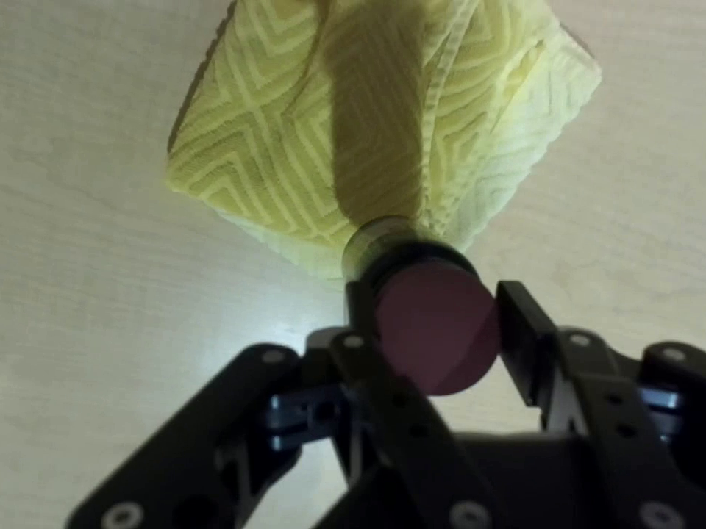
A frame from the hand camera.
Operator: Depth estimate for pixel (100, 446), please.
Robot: 37.3 cm
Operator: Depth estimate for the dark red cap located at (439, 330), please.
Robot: 16.1 cm
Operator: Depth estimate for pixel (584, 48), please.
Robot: 33.3 cm
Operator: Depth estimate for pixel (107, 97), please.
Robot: 30.6 cm
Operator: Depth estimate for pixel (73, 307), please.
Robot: 34.1 cm
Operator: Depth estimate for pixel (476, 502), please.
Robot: 7.1 cm
